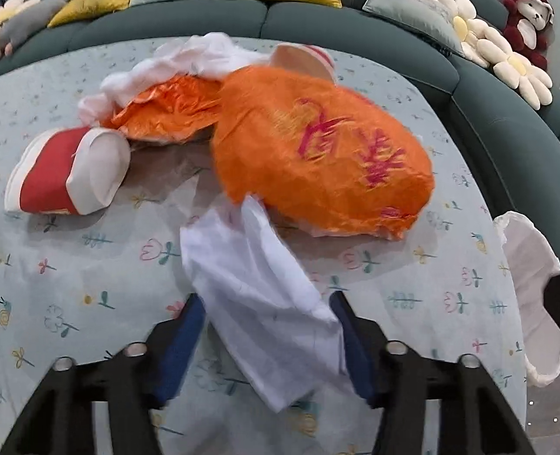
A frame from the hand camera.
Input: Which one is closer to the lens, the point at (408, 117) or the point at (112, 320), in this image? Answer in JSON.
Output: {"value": "point at (112, 320)"}
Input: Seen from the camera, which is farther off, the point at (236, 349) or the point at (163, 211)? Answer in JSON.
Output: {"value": "point at (163, 211)"}
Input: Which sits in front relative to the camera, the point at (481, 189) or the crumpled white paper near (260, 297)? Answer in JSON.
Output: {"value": "crumpled white paper near (260, 297)"}
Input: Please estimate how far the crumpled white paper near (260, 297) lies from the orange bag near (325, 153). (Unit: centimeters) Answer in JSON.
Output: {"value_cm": 7.5}
